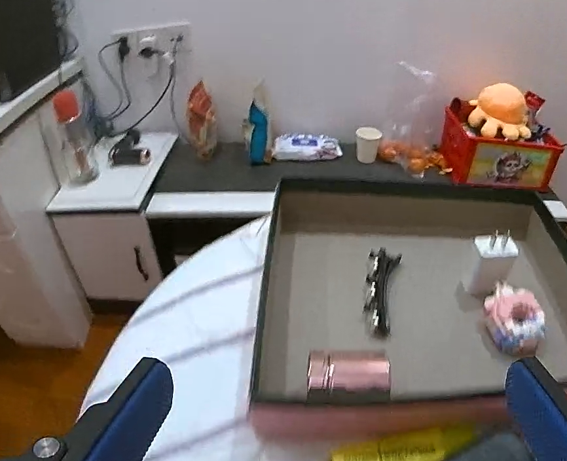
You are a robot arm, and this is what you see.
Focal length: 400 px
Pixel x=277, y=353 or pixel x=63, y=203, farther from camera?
pixel x=63, y=203
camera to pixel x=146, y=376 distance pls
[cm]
9.8 cm
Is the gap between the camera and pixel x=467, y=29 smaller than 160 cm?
yes
